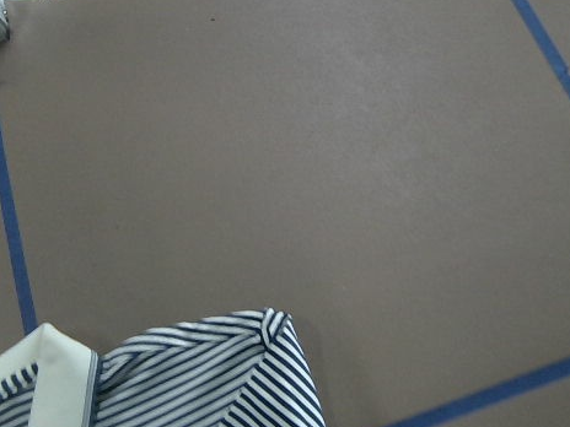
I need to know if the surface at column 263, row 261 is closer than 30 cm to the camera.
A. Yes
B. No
B.
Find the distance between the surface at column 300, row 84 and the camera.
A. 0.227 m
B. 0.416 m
B.
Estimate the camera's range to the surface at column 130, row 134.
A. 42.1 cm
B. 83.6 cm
A.
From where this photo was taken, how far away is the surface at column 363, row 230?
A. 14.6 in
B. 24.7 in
A.
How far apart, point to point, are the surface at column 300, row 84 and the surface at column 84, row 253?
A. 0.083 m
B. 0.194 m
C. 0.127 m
B.
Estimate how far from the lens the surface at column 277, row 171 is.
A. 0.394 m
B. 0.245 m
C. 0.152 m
A.
